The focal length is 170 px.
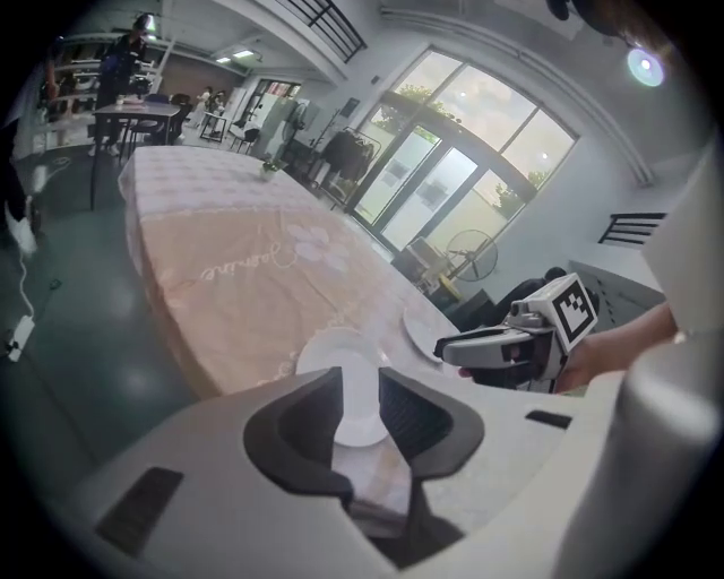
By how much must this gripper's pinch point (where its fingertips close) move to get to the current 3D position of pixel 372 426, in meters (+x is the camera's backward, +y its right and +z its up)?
(-0.056, 0.007, -0.117)

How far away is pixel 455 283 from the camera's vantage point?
2594mm

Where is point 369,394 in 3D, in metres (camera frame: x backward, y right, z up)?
(-0.199, 0.013, -0.145)

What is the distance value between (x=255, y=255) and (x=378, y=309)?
25.5 centimetres

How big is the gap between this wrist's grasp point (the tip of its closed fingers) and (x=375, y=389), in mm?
135

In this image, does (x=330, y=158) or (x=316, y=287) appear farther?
(x=330, y=158)

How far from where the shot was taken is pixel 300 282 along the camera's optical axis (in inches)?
10.64

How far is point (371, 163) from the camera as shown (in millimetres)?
3098

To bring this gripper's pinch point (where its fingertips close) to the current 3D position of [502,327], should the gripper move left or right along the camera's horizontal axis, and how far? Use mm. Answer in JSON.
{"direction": "right", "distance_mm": 187}

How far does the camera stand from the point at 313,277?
11.79 inches

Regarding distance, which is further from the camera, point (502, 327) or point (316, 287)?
point (316, 287)

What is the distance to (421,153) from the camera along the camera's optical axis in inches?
104.68

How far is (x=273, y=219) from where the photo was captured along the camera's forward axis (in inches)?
13.65

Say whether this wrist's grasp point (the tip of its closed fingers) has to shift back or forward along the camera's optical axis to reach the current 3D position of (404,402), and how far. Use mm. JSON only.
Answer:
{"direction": "back", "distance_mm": 32}

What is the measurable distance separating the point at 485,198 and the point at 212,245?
3.556 m

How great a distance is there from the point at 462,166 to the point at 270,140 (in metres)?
3.930

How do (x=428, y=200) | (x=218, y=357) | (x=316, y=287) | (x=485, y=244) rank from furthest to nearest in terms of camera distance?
(x=428, y=200), (x=485, y=244), (x=316, y=287), (x=218, y=357)

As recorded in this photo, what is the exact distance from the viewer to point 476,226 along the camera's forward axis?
255.7 cm

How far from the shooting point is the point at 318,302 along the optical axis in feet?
0.866

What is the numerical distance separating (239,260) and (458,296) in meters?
2.529

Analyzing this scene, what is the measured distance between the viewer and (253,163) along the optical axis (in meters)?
0.524

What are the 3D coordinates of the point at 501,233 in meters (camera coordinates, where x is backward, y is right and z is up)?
(-2.223, 2.304, 0.820)

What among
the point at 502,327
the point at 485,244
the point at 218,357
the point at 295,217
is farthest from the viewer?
the point at 485,244

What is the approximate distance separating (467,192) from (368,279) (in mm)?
3236

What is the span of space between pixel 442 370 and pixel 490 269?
2675 mm

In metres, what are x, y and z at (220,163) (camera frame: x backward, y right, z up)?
(-0.371, -0.438, 0.379)

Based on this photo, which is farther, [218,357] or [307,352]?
[307,352]
